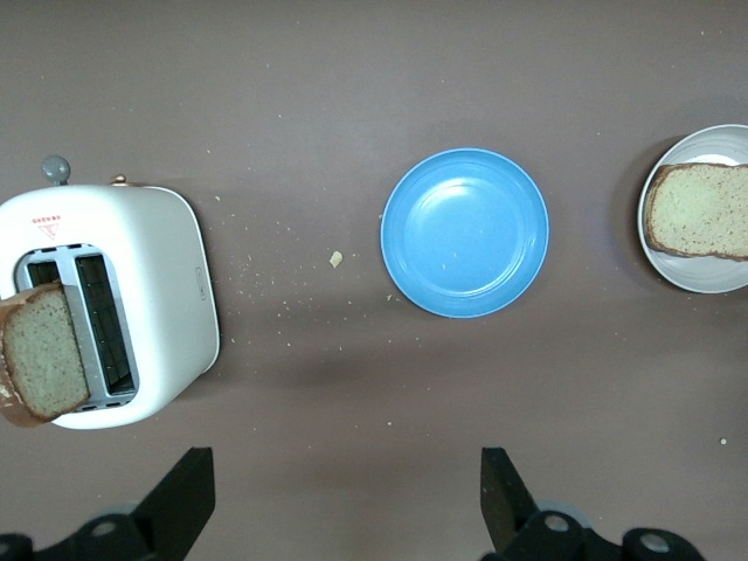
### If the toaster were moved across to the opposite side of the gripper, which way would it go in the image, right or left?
right

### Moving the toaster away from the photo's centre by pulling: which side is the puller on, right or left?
left

